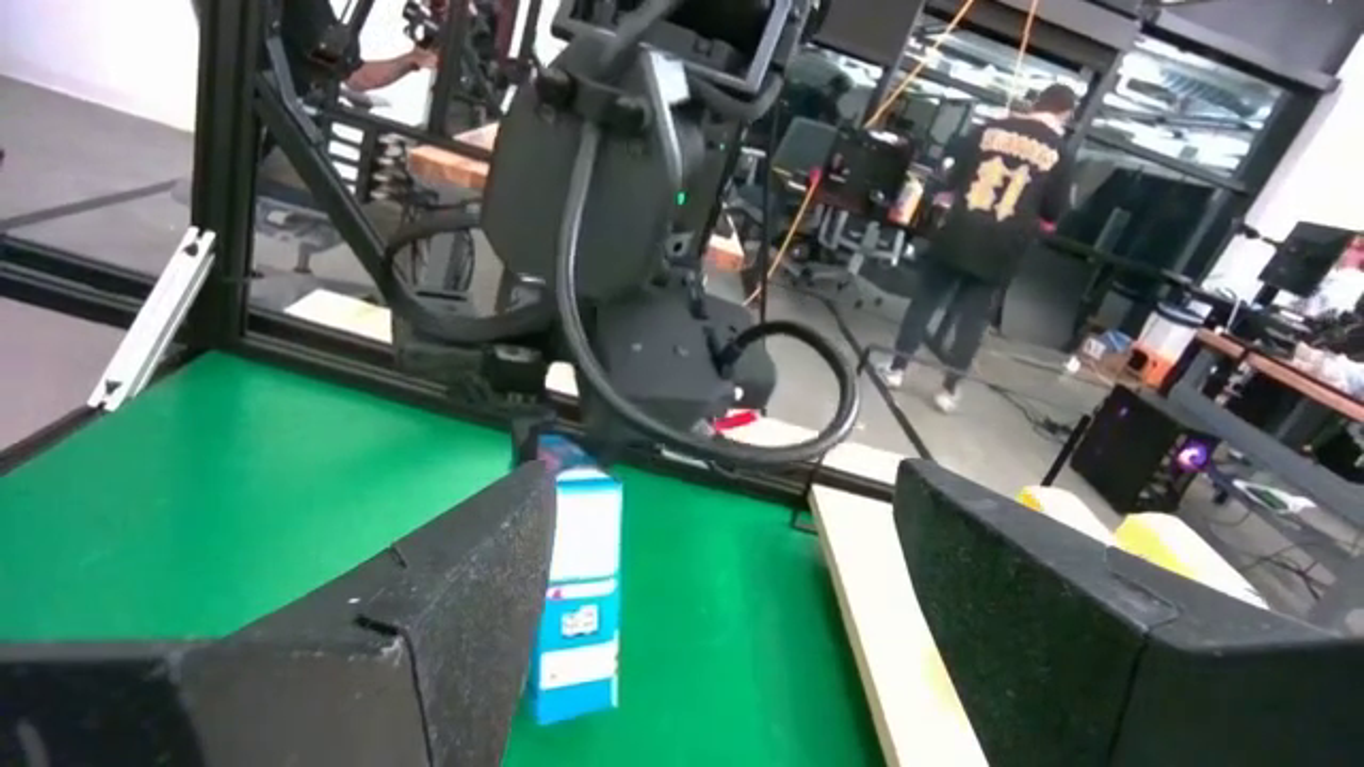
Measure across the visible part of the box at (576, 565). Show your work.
Actual size ≈ 13.5 cm
Opposite edges: (571, 715), (581, 449)
Apparent size = √((581 − 571)² + (715 − 449)²) = 266 px
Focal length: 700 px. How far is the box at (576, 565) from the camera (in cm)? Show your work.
Distance = focal length × actual size / apparent size = 700 × 13.5 / 266 = 35.5 cm
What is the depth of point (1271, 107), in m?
3.947
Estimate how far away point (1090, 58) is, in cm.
373.5
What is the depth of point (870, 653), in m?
0.436
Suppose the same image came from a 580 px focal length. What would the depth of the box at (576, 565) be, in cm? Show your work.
Distance = focal length × actual size / apparent size = 580 × 13.5 / 266 = 29.4 cm
